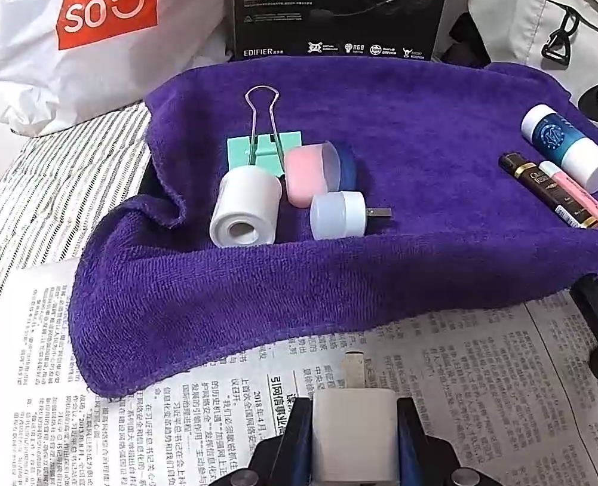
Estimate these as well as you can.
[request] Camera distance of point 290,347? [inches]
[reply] About 5.5 in.
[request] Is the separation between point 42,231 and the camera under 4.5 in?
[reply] No.
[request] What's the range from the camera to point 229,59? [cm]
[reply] About 34.8 cm.
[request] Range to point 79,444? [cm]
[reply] About 11.0 cm.
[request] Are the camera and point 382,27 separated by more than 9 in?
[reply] Yes.
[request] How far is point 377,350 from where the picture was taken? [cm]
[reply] About 13.7 cm.
